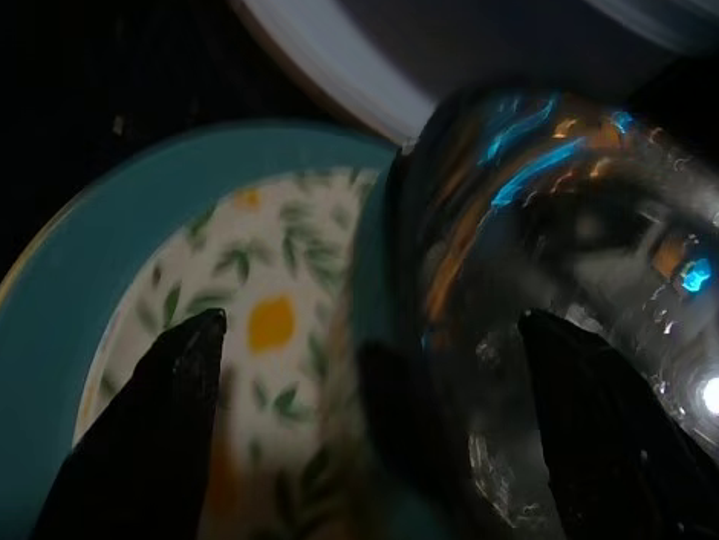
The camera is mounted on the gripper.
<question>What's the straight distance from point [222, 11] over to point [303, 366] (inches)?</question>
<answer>6.6 inches</answer>
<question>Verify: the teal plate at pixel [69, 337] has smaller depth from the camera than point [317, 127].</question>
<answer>Yes</answer>
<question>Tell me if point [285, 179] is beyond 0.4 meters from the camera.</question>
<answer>No</answer>
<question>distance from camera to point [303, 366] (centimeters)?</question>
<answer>16.6 centimeters</answer>
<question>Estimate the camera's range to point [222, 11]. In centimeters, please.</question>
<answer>25.2 centimeters</answer>
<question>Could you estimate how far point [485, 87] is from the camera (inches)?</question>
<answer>5.8 inches</answer>
